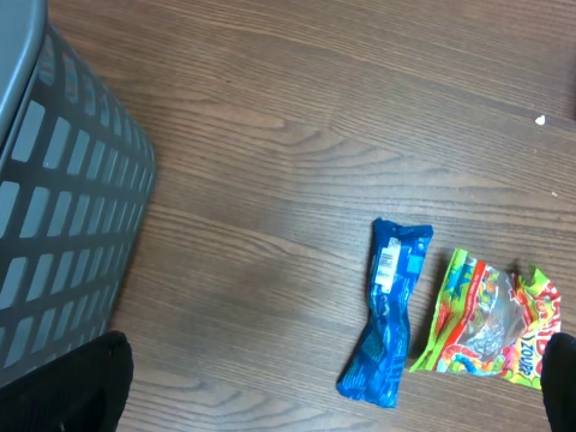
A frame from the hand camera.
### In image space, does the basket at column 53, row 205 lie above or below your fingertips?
Above.

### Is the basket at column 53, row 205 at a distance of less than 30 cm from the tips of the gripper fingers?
Yep.

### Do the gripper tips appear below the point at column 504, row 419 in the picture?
Nope.

